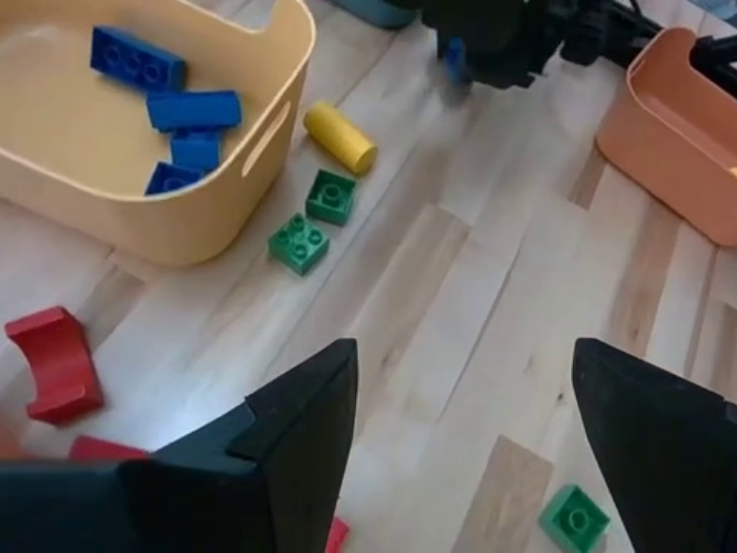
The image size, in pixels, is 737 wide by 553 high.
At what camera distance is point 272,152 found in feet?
1.15

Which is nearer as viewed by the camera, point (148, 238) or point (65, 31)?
point (148, 238)

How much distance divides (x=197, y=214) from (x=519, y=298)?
24.8cm

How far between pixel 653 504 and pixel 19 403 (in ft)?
1.17

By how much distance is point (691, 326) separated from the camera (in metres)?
0.41

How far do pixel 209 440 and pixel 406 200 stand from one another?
366mm

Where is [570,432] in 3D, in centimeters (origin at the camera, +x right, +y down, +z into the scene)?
(15.0, 11.6, 35.4)

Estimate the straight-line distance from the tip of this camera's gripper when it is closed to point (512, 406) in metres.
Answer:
0.27

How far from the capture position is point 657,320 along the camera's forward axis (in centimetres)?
40.4

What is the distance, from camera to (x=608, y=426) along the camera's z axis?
84 millimetres

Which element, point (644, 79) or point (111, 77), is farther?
point (644, 79)

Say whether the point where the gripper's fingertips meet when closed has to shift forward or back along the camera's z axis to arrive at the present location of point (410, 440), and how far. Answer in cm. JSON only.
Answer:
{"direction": "forward", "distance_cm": 23.0}

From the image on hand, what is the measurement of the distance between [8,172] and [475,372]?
0.31 meters

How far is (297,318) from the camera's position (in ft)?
1.19

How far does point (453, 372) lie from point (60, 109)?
359 millimetres

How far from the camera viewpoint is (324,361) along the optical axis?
0.10m

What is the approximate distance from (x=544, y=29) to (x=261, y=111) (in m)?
0.23

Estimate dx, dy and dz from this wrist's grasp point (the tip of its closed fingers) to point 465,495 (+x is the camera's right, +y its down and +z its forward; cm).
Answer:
(4.5, 12.7, 21.9)

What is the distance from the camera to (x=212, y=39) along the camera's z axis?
38.6 cm

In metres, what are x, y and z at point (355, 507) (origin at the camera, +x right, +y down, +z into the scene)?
(-0.008, 0.147, 0.316)

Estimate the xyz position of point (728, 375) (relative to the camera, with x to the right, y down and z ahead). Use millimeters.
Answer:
(306, 84, 391)

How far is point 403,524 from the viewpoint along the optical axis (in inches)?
12.41

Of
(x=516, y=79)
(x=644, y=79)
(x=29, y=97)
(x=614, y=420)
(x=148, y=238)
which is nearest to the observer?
(x=614, y=420)

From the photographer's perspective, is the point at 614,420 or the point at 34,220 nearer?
the point at 614,420

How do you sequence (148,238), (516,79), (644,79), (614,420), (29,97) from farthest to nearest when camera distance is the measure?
(644,79) > (29,97) > (516,79) > (148,238) > (614,420)

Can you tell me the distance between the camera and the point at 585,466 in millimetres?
345

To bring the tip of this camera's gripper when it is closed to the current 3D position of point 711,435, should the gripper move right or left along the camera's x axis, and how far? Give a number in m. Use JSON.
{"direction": "right", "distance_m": 0.023}
